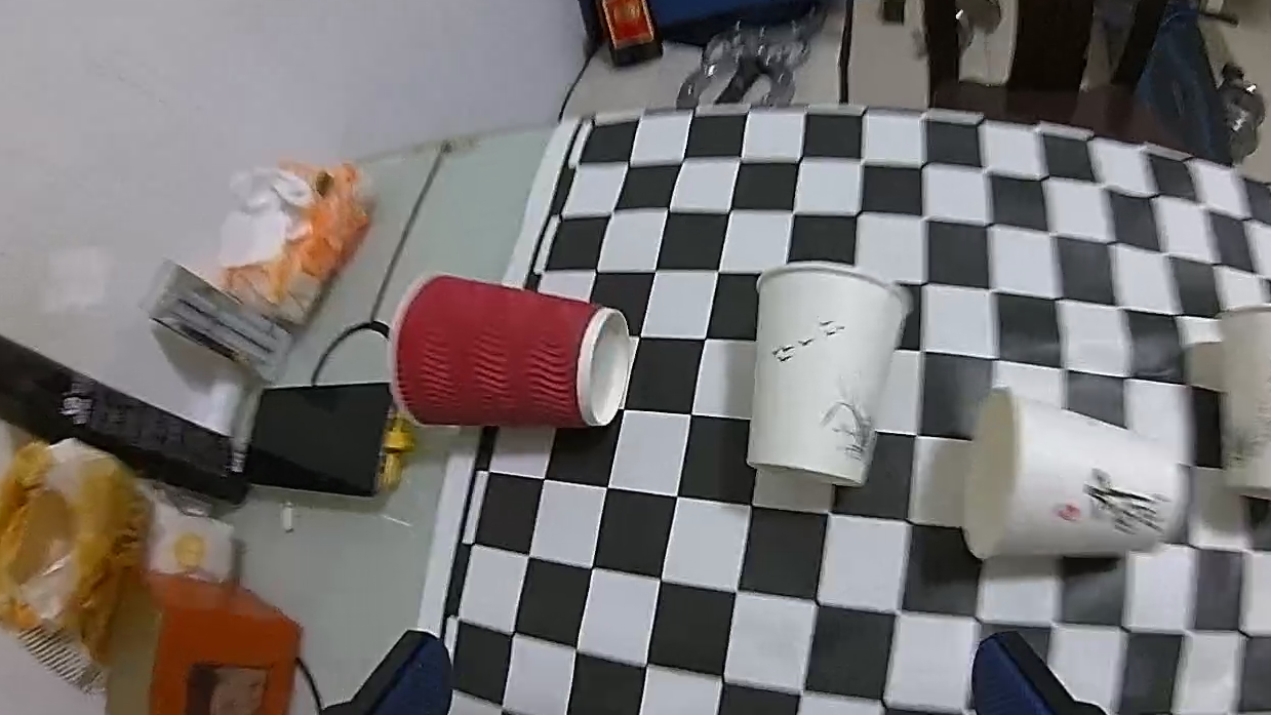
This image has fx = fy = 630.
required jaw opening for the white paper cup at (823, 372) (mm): 59
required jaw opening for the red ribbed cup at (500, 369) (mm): 72
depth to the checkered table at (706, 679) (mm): 289
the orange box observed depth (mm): 273
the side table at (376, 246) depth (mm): 440
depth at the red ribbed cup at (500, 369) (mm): 292
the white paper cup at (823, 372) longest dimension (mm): 92
